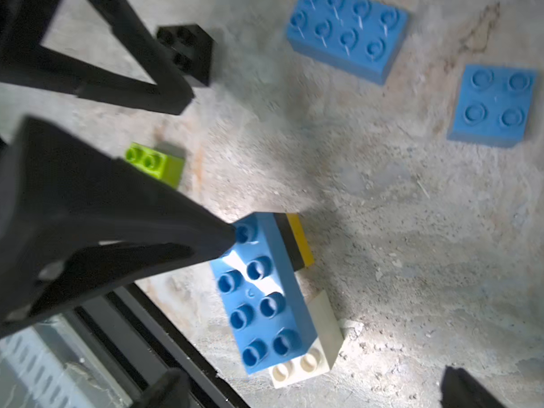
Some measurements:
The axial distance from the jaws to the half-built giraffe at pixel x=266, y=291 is 46 mm.
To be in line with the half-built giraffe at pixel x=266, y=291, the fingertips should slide 20 mm left.
